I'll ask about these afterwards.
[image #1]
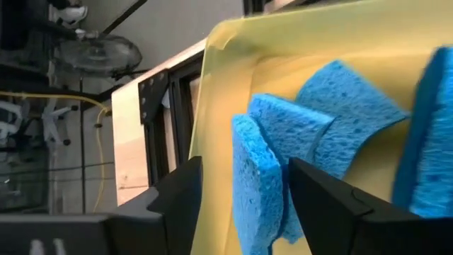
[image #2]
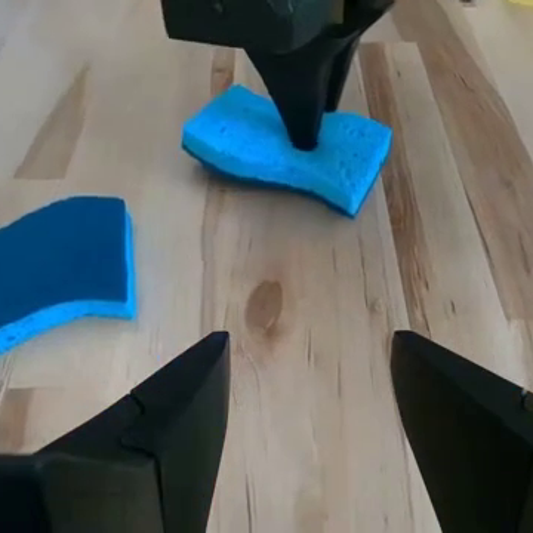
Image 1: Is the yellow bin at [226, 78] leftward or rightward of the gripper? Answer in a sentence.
Pretty sure it's left.
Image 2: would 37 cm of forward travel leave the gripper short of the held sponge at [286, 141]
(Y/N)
N
